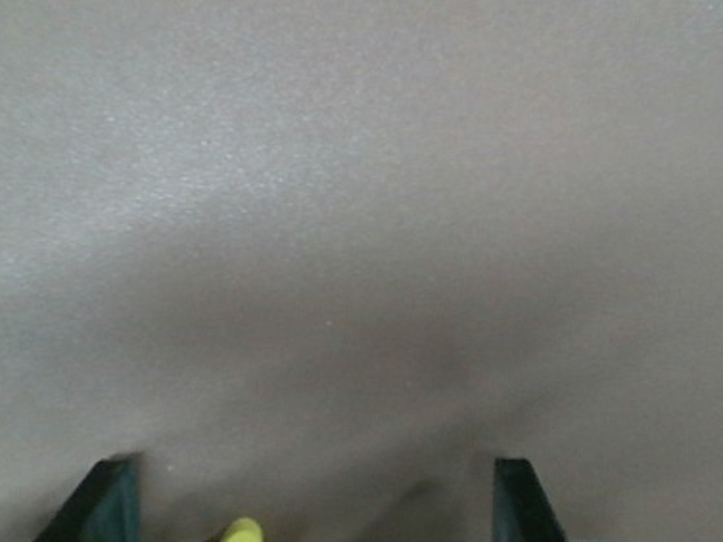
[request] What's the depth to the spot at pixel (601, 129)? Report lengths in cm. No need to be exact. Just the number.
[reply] 17
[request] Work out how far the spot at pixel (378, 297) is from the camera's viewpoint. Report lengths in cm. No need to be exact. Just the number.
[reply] 16
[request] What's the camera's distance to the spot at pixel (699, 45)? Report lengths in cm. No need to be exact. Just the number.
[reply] 17
